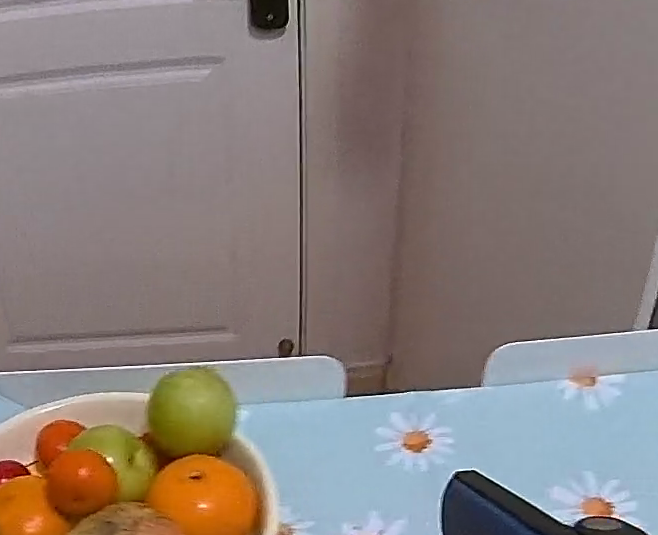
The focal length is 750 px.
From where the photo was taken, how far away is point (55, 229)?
1365 mm

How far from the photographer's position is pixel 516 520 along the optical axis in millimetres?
113

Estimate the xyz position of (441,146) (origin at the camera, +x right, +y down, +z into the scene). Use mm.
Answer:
(184, -194, 1189)

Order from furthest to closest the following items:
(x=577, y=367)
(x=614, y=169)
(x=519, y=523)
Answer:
(x=614, y=169)
(x=577, y=367)
(x=519, y=523)

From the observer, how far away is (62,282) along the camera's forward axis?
1424mm

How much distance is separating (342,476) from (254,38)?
96.3cm

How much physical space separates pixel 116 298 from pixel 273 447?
106.0 centimetres

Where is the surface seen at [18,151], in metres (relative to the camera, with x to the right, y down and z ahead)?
(-0.563, -0.220, 1.276)

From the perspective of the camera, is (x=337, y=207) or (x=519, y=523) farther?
(x=337, y=207)

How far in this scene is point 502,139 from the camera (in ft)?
3.067

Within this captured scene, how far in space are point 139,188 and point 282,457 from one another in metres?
0.977

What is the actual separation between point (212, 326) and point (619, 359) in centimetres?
108.7

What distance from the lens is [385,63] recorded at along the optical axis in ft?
4.322

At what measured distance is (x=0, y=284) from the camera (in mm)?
1402

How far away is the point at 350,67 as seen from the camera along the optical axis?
51.57 inches

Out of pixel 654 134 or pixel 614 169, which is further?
pixel 614 169

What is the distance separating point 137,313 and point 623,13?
114.5 cm

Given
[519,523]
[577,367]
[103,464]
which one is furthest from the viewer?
[577,367]

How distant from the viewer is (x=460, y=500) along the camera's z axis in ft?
0.431

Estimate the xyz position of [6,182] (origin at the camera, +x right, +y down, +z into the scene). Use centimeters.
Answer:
(-59.8, -16.6, 130.2)

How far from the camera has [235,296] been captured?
150.8 centimetres

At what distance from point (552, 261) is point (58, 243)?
95.8 centimetres
